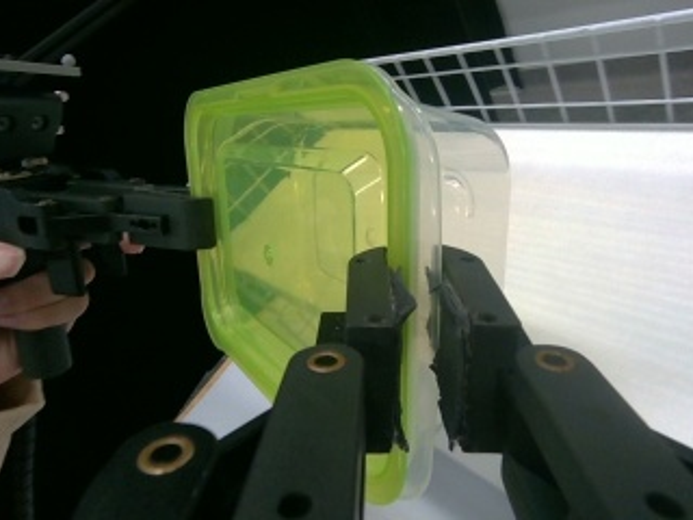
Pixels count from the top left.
Input: Please compare point (538, 274) and point (44, 360) and say which is nearer to the camera.
Output: point (44, 360)
Input: Please compare point (33, 356) and point (613, 310) and say which is nearer to the camera.
Output: point (33, 356)
Input: Please compare point (629, 250) and point (230, 263) and say which is nearer to the camera.
Output: point (230, 263)
Input: Measure point (538, 274) to point (613, 310), straight line. (in centimeters) A rough figure will do. Leave out the unit.
Output: 7
Input: If you stretched a string from point (629, 250) straight to point (33, 356), how long would it be? (in centimeters) A rough figure will do. Leave out the unit.
Output: 42
Input: dist point (35, 271) to point (44, 360)? (in centimeters) A rough figure will do. Leave out the unit.
Output: 6
Input: Tell me the distance from the camera to point (35, 271). (in centimeters) A rough figure will do. Leave out the unit.
Output: 22
